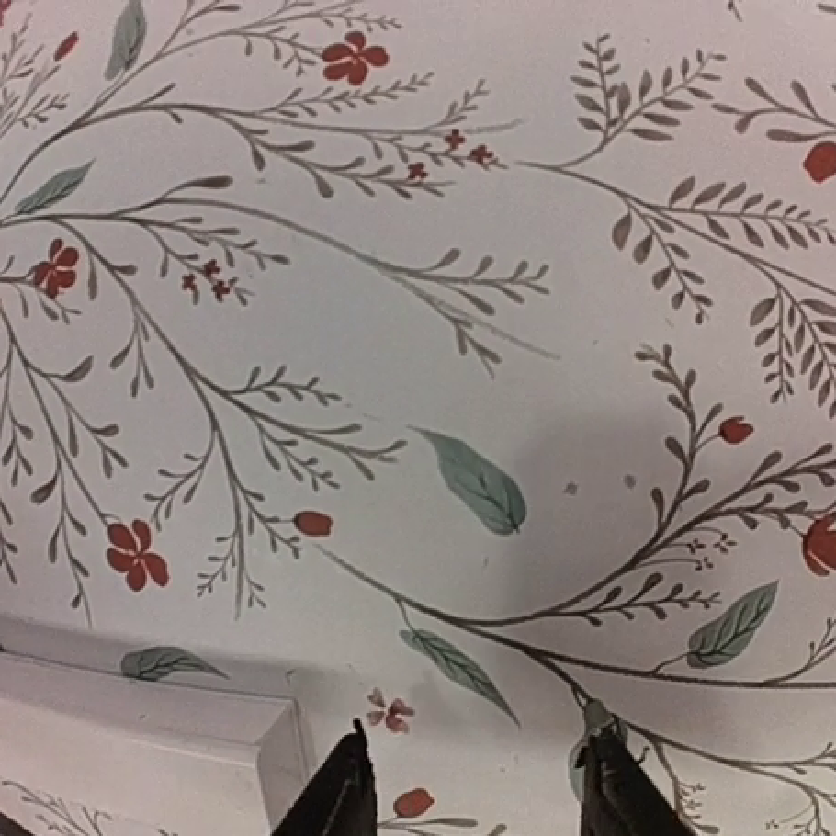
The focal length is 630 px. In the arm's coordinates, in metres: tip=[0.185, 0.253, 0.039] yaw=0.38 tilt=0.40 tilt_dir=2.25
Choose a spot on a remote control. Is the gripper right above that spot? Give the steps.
Remote control: at (599, 750)
Spot straight below the gripper: (495, 679)
Gap right in the image ≈ 0.018 m
Gap up in the image ≈ 0.006 m (measured in the arm's xy plane; from this camera angle, the point appears below the landing spot)
Image right, in the arm's axes = (cos(yaw), sin(yaw)) = (cos(0.38), sin(0.38)) = (0.929, 0.371)
Image up, in the arm's axes = (-sin(yaw), cos(yaw)) = (-0.371, 0.929)
Move = gap right × image right + gap up × image up = 0.018 × (0.929, 0.371) + 0.006 × (-0.371, 0.929) = (0.014, 0.012) m
Goal = tip + move = (0.185, 0.253) + (0.014, 0.012) = (0.199, 0.265) m
Length of the move = √(0.014² + 0.012²) = 0.018 m
Lined up (within 0.02 m)? 0.018 < 0.02, so yes
